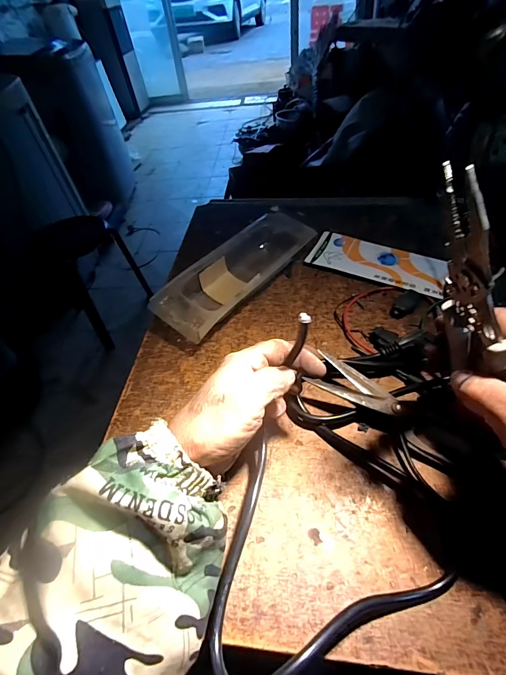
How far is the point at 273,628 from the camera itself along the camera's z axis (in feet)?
0.837

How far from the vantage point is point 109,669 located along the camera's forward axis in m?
0.202

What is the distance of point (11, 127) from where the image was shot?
4.548 ft

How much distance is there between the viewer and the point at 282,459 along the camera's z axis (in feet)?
1.097

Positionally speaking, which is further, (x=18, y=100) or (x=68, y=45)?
(x=68, y=45)

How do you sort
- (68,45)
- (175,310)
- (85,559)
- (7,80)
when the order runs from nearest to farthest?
(85,559), (175,310), (7,80), (68,45)

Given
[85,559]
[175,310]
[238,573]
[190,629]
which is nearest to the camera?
[85,559]

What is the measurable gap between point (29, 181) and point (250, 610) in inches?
68.24

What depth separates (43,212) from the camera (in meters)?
1.551

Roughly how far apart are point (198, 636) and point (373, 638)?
12.1 cm

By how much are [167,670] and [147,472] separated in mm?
125

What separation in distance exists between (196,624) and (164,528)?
79 millimetres

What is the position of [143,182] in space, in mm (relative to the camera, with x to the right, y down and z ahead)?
(-797, -1129, 2598)

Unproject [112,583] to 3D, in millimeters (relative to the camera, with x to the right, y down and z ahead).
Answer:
(-83, 145, 210)

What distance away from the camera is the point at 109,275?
182.4 cm

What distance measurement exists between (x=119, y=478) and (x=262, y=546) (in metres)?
0.140

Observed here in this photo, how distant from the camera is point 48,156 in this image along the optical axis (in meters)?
1.616

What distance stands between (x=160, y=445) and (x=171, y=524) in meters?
0.048

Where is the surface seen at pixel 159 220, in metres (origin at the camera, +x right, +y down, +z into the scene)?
(-0.582, -0.732, 2.226)

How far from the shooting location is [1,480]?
124.2 cm

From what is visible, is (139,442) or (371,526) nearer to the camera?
(139,442)

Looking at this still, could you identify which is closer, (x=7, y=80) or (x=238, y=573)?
(x=238, y=573)

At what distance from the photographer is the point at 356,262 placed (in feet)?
1.678
